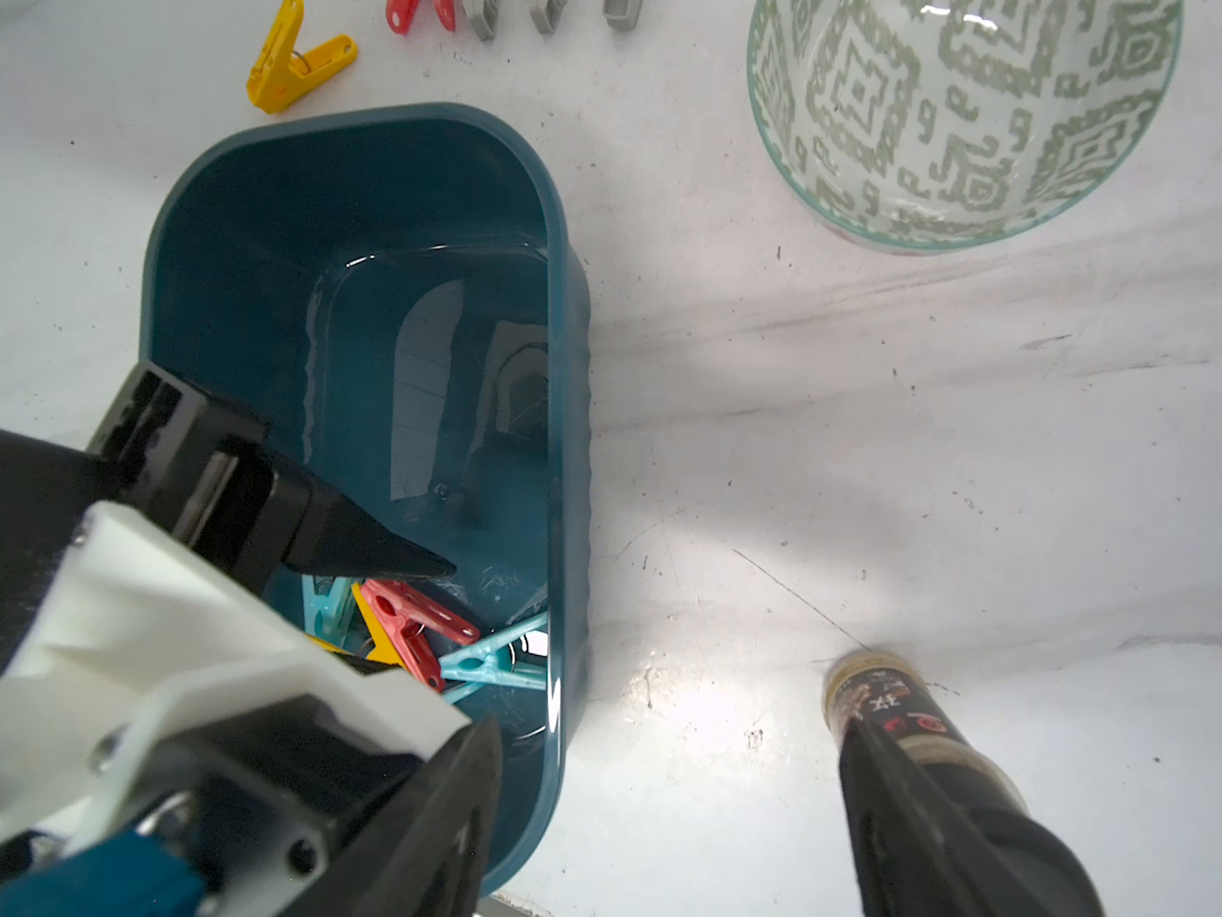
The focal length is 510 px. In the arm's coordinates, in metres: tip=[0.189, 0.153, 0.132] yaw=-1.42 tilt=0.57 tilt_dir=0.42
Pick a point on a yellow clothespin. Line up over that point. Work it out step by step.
Yellow clothespin: at (289, 74)
Where the gripper would land: (724, 615)
Error right in the picture ~ -0.209 m
Error up in the picture ~ 0.236 m
Picture right, in the arm's axes = (cos(yaw), sin(yaw)) = (cos(-1.42), sin(-1.42)) = (0.150, -0.989)
Picture up, in the arm's axes = (-sin(yaw), cos(yaw)) = (0.989, 0.150)
Move = error right * picture right + error up * picture up = -0.209 * (0.150, -0.989) + 0.236 * (0.989, 0.150) = (0.202, 0.242) m
New position = tip + move = (0.189, 0.153) + (0.202, 0.242) = (0.391, 0.395) m
Distance to move = sqrt(0.202**2 + 0.242**2) = 0.315 m
Lined up to begin with (within 0.02 m)? 0.315 >= 0.02, so no
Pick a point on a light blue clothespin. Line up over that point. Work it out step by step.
Light blue clothespin: at (477, 663)
Where the gripper would land: (724, 615)
Error right in the picture ~ -0.105 m
Error up in the picture ~ -0.021 m
Picture right, in the arm's axes = (cos(yaw), sin(yaw)) = (cos(-1.42), sin(-1.42)) = (0.150, -0.989)
Picture up, in the arm's axes = (-sin(yaw), cos(yaw)) = (0.989, 0.150)
Move = error right * picture right + error up * picture up = -0.105 * (0.150, -0.989) + (-0.021) * (0.989, 0.150) = (-0.037, 0.101) m
New position = tip + move = (0.189, 0.153) + (-0.037, 0.101) = (0.152, 0.254) m
Distance to move = sqrt((-0.037)**2 + 0.101**2) = 0.108 m
Lined up to begin with (within 0.02 m)? 0.108 >= 0.02, so no
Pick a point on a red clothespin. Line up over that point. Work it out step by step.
Red clothespin: at (406, 609)
Where the gripper would land: (724, 615)
Error right in the picture ~ -0.133 m
Error up in the picture ~ 0.001 m
Picture right, in the arm's axes = (cos(yaw), sin(yaw)) = (cos(-1.42), sin(-1.42)) = (0.150, -0.989)
Picture up, in the arm's axes = (-sin(yaw), cos(yaw)) = (0.989, 0.150)
Move = error right * picture right + error up * picture up = -0.133 * (0.150, -0.989) + 0.001 * (0.989, 0.150) = (-0.019, 0.132) m
New position = tip + move = (0.189, 0.153) + (-0.019, 0.132) = (0.170, 0.285) m
Distance to move = sqrt((-0.019)**2 + 0.132**2) = 0.133 m
Lined up to begin with (within 0.02 m)? 0.133 >= 0.02, so no
